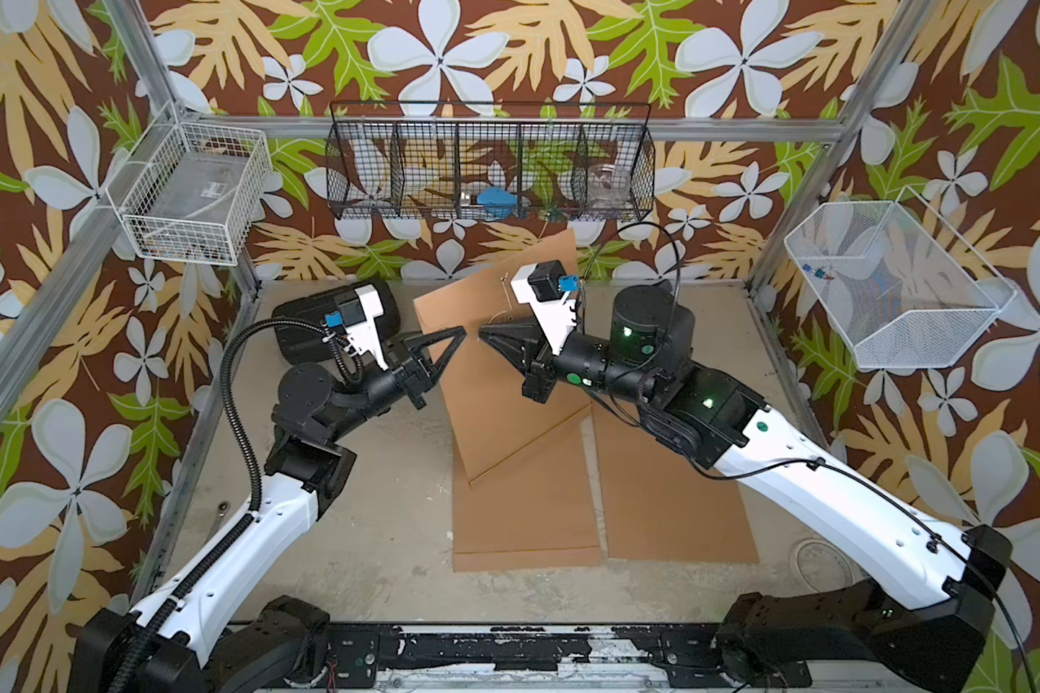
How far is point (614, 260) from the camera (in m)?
1.221
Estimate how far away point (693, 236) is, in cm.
117.4
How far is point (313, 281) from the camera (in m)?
1.280
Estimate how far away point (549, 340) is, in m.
0.539
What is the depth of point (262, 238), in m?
1.162
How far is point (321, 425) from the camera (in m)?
0.559
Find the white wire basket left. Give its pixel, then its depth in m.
(209, 184), 0.885 m
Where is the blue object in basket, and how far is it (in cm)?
(497, 202), 95.8 cm
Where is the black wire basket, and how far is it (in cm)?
(464, 161), 99.1 cm
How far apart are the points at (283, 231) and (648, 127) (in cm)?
77.2
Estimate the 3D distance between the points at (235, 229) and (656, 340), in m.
0.664
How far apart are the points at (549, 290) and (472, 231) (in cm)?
68.7
